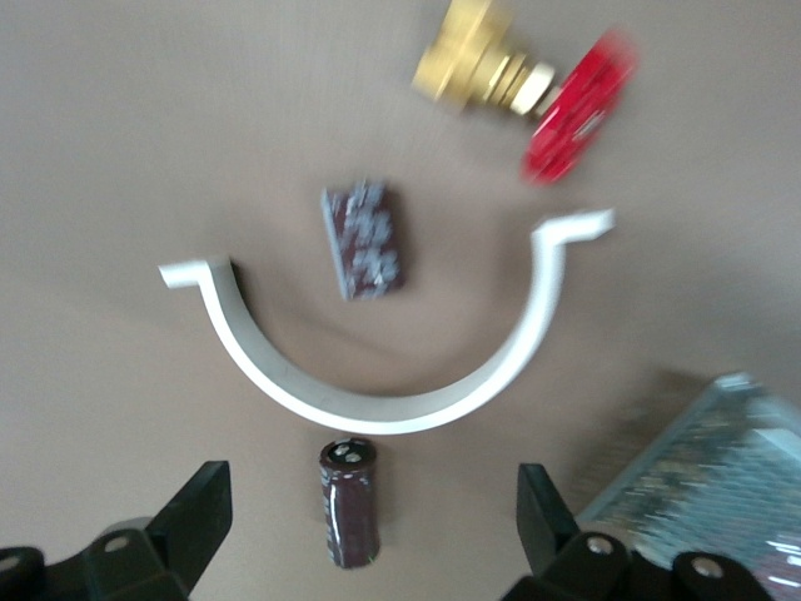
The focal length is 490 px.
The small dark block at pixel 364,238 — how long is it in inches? 1.8 inches
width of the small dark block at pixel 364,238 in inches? 1.1 inches
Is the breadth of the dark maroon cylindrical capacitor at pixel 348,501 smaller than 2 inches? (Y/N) Y
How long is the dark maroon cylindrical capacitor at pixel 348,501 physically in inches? 2.6 inches
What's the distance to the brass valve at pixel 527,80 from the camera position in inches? 6.8 inches
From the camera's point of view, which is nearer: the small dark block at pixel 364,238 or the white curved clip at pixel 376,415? the small dark block
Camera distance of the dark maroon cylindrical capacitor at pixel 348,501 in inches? 9.6 inches
